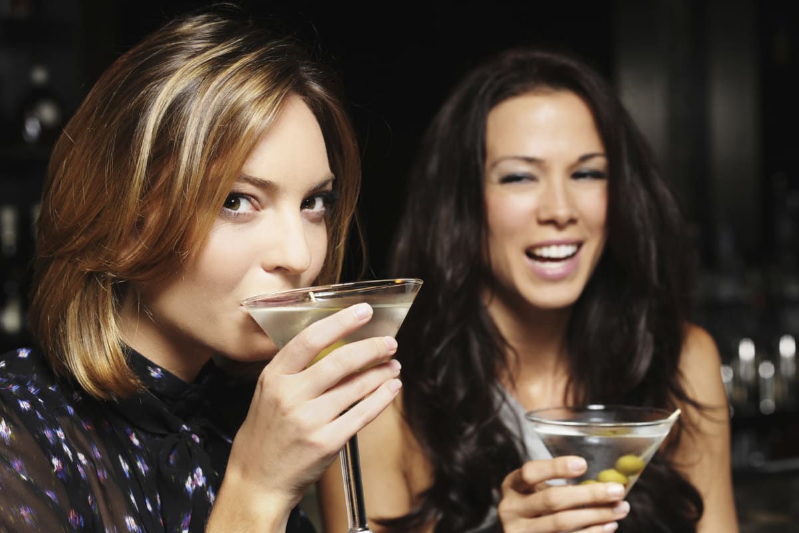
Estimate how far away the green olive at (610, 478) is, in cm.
151.2
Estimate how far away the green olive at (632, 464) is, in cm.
151.7
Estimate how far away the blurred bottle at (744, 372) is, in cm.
337.9
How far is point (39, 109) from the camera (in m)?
3.605
